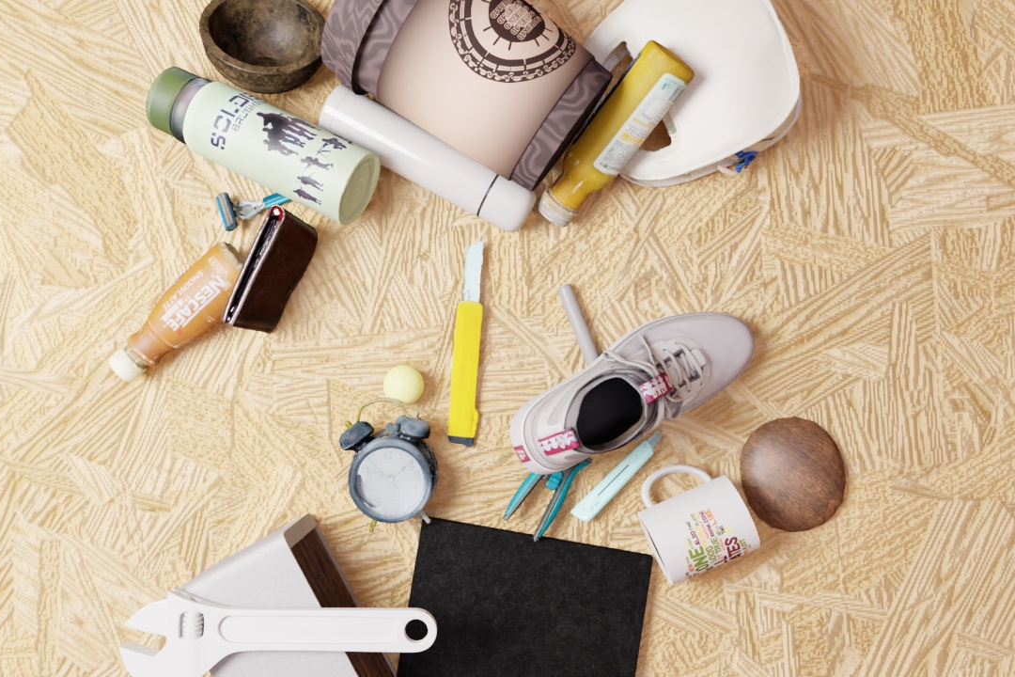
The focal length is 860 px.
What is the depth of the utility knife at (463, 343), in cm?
86.4
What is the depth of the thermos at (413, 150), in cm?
85.2
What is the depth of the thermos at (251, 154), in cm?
84.1
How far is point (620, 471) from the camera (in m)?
0.851
